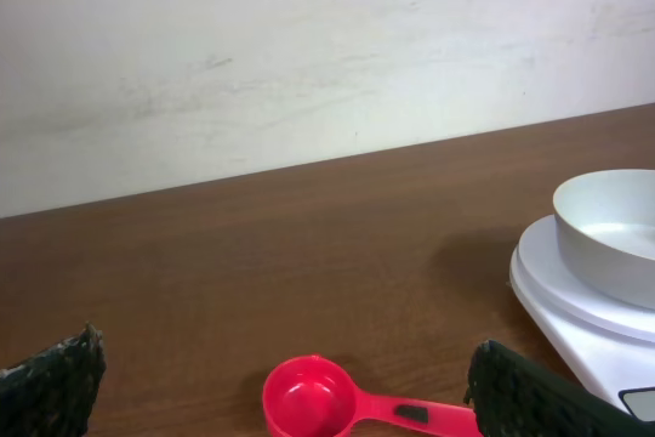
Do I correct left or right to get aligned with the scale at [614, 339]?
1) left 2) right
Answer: 2
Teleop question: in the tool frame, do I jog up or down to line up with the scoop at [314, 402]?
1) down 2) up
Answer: 1
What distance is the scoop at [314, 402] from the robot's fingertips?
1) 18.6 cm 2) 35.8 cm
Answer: 1
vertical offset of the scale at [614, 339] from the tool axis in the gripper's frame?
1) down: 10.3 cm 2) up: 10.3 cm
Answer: 1
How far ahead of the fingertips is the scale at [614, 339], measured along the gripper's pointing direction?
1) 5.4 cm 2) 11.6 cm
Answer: 2
